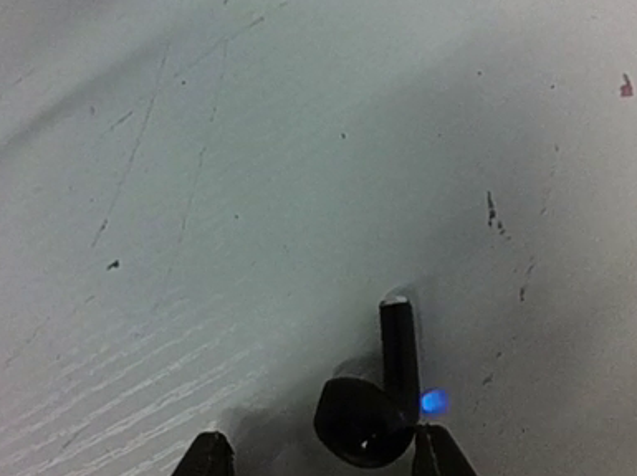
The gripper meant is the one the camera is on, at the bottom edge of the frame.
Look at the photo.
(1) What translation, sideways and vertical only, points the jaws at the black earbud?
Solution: Right 0.7 centimeters and up 0.6 centimeters.
